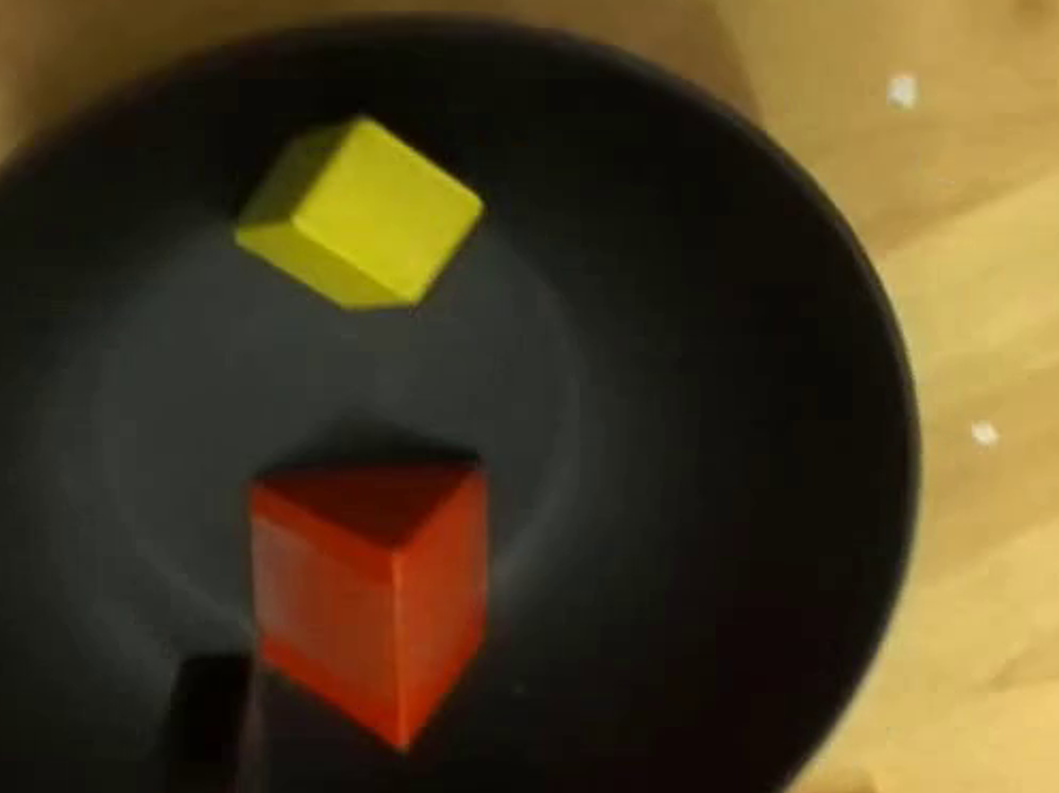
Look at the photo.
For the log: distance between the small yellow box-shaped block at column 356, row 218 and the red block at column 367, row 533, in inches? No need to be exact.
2 in.
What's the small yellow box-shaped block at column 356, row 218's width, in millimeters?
31 mm.
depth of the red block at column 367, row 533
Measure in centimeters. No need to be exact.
27 cm.
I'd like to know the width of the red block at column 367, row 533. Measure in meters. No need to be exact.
0.04 m.
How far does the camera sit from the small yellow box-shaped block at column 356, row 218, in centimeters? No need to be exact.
25 cm.
